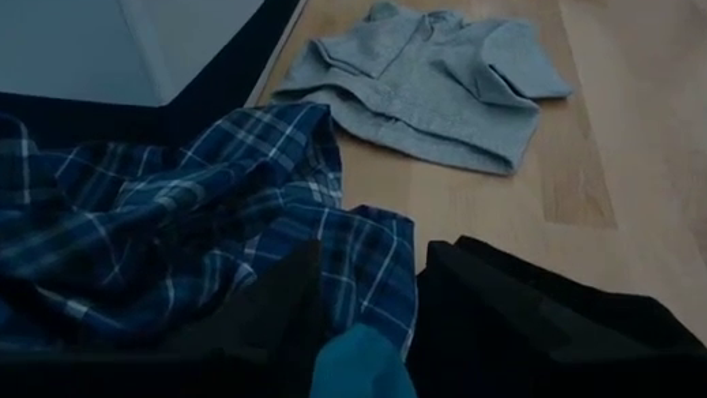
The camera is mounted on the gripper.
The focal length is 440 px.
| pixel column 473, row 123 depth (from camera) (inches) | 12.9 |
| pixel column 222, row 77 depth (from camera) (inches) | 10.3 |
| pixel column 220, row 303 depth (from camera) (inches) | 6.6 |
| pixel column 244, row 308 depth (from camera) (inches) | 2.7 |
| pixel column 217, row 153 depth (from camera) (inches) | 9.4 |
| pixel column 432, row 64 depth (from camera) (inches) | 14.7 |
